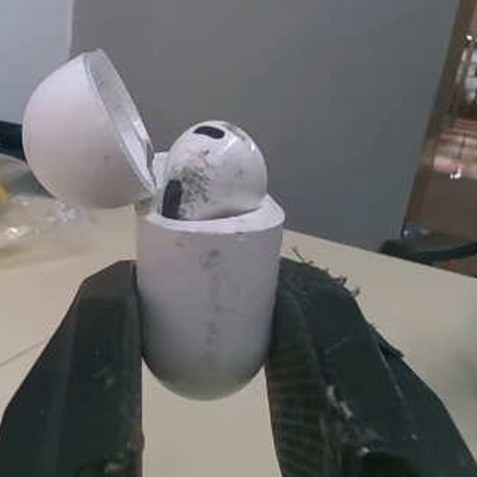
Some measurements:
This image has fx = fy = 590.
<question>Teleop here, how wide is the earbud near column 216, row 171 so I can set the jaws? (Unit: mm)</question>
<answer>About 14 mm across.</answer>
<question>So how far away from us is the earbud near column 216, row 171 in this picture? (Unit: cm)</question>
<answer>It's 7.7 cm away.</answer>
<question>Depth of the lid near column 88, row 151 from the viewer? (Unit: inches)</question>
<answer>2.9 in, roughly.</answer>
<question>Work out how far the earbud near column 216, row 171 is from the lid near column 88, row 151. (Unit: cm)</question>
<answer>Best guess: 1.7 cm.</answer>
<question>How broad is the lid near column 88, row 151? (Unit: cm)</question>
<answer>Something like 1.7 cm.</answer>
